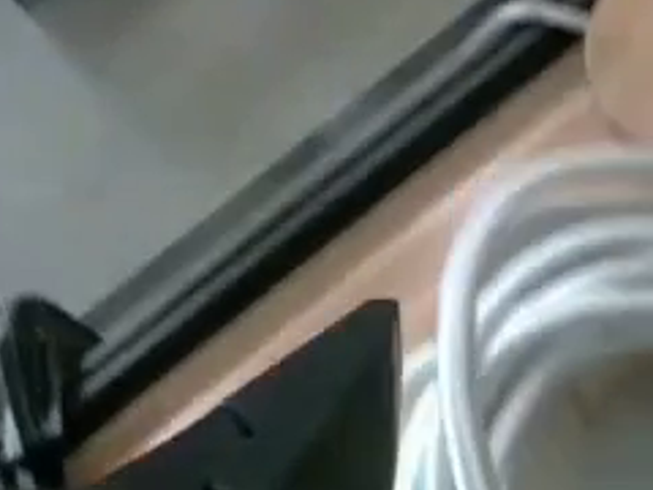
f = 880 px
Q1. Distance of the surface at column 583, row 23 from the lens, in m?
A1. Its depth is about 0.358 m.

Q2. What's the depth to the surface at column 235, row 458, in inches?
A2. It's about 2.7 in away.

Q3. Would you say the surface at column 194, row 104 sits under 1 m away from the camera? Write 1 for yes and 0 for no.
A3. 0

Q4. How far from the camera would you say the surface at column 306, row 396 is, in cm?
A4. Looks like 8.0 cm.

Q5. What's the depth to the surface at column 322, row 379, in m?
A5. Close to 0.083 m.

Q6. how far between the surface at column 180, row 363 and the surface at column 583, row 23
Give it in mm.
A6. About 224 mm, straight-line.

